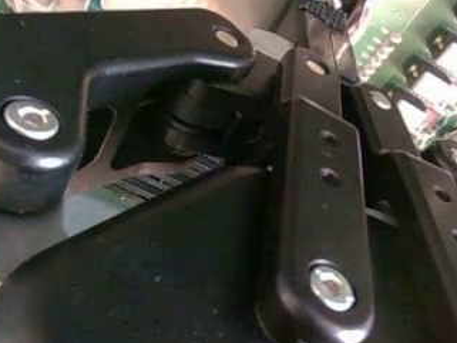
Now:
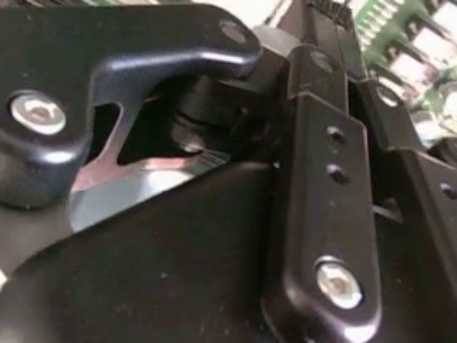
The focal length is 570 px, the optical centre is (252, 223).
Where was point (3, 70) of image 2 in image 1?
on the gripper
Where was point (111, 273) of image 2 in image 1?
on the gripper
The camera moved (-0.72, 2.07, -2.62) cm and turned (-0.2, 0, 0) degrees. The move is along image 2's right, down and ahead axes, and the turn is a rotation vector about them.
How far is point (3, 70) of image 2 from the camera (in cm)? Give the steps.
Match in image 1: it moves with the camera, so can't triangulate
Depth ≈ 7.2 cm
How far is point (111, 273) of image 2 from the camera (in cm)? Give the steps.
Match in image 1: it moves with the camera, so can't triangulate
Depth ≈ 5.9 cm
